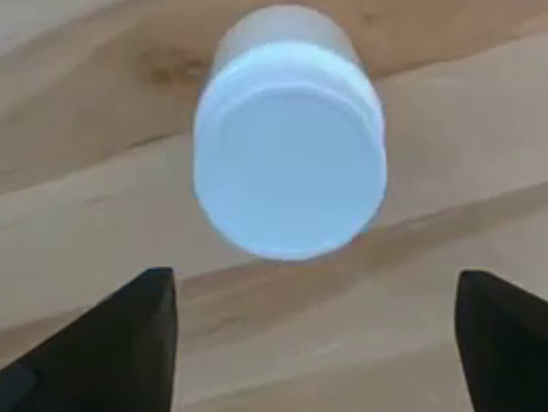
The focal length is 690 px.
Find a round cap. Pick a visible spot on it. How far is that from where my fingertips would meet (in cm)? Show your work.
Where the fingertips would meet: at (319, 300), depth: about 11.0 cm
Round cap: at (288, 152), depth: about 12.6 cm
Forward = object depth - fingertip depth = 12.6 - 11.0 = 1.6 cm
Right of the fingertips: about -0.4 cm
Down from the fingertips: about -2.4 cm
Total distance = sqrt(forward^2 + right^2 + down^2) = sqrt(1.6^2 + (-0.4)^2 + (-2.4)^2) = 2.9 cm
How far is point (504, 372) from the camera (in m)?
0.089
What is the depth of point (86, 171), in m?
0.205
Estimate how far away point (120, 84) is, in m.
0.193
